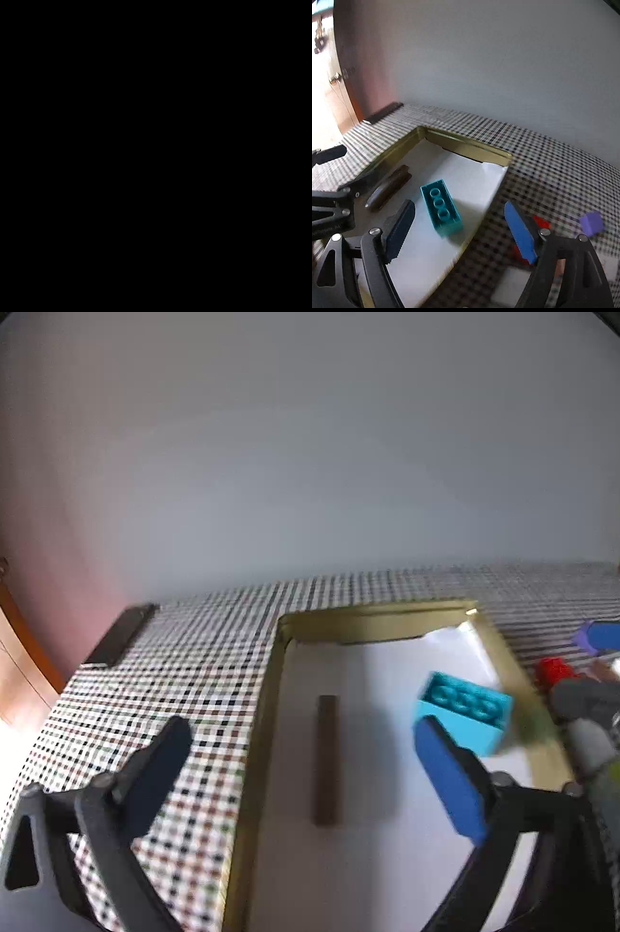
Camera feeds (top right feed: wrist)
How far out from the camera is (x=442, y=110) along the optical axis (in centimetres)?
44.5

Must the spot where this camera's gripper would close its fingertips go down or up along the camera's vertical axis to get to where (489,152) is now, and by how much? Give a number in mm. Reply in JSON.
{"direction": "up", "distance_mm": 46}

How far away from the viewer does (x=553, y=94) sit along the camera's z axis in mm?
270

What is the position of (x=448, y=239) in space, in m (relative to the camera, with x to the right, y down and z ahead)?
(-0.021, 0.110, 0.163)

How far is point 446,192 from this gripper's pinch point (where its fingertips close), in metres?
0.050

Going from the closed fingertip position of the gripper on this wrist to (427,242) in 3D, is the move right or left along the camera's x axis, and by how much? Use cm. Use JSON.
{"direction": "left", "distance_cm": 4.4}

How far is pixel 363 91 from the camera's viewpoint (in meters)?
0.659

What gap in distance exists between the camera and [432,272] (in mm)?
129

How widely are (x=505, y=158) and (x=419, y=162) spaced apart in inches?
6.14

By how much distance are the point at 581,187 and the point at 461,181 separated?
0.771 ft

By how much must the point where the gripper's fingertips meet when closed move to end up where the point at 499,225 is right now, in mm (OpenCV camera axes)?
(53, 54, 51)

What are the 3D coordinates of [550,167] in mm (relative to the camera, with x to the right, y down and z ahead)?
(169, 24, 254)

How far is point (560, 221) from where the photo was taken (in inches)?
6.73

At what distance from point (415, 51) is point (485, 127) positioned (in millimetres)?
345

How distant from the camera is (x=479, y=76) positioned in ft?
1.115

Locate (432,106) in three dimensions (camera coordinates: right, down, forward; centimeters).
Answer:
(-11.6, -16.7, 47.8)

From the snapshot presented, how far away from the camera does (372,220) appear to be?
173mm

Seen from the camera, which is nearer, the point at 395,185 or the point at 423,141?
the point at 395,185

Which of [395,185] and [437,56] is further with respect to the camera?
[437,56]

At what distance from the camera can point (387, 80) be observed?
51.2cm

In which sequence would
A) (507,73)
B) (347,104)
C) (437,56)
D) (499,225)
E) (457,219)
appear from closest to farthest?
(457,219) → (499,225) → (507,73) → (437,56) → (347,104)

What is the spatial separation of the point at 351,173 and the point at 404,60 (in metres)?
0.416

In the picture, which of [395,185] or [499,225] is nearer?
[499,225]

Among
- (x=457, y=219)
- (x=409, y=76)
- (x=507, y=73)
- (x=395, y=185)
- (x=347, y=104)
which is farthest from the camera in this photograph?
(x=347, y=104)

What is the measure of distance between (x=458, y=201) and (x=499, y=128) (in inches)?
8.66

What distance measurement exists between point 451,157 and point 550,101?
0.865 ft

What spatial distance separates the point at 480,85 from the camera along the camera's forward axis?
355 mm
